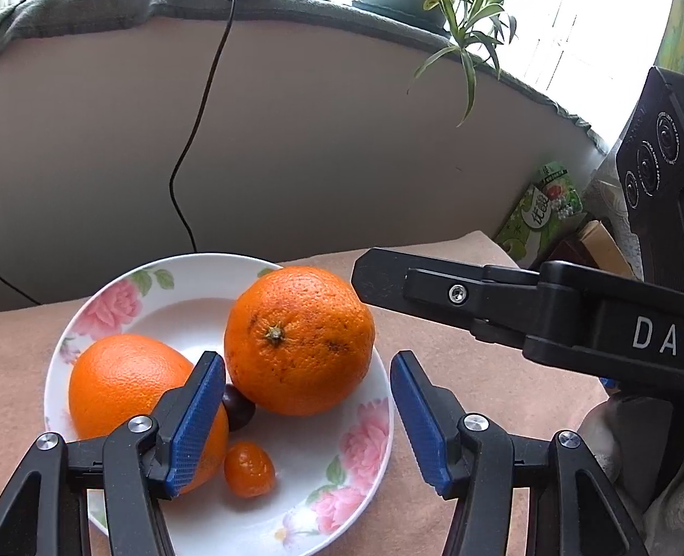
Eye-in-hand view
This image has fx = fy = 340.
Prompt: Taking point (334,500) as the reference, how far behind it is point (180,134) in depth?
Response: 13.2 cm more distance.

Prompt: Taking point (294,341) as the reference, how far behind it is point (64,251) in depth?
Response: 13.2 cm more distance.

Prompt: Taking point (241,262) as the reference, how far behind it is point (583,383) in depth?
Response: 5.8 cm more distance.

